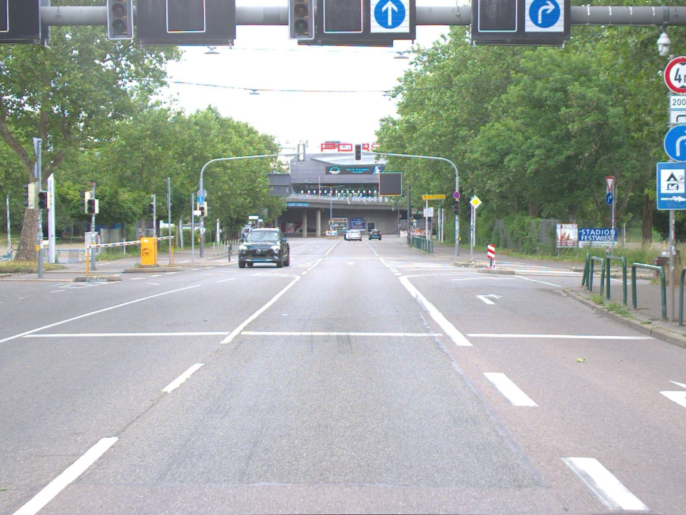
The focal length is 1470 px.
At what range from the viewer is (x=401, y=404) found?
13.0m

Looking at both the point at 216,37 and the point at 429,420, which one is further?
the point at 216,37

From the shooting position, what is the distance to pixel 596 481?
898 centimetres

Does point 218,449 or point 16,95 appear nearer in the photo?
point 218,449

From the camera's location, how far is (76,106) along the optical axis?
57837 millimetres

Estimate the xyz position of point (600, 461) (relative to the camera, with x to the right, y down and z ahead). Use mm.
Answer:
(1713, 1349, 9750)

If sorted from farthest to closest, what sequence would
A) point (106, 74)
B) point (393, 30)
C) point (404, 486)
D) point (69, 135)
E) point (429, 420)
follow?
point (69, 135)
point (106, 74)
point (393, 30)
point (429, 420)
point (404, 486)

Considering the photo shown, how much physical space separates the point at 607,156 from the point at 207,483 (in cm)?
6814

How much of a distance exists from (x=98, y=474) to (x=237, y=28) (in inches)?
727

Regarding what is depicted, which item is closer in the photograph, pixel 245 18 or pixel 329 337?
pixel 329 337

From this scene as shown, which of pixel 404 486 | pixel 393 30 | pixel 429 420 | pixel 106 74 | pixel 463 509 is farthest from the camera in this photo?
pixel 106 74

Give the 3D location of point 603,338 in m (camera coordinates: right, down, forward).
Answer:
(3.80, 1.17, 21.38)

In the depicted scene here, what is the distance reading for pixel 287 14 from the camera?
88.7 feet

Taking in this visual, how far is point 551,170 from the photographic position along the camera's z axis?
257 feet

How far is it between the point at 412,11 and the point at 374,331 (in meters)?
7.04

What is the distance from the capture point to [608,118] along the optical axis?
71.2 meters

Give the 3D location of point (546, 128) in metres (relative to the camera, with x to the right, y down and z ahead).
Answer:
(11.02, -6.94, 79.60)

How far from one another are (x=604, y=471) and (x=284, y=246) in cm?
5233

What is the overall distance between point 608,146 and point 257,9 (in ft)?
158

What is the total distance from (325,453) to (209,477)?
3.84 feet

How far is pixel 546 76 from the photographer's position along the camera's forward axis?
250ft

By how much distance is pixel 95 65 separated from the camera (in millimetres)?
58307

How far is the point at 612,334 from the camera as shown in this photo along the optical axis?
2227 centimetres
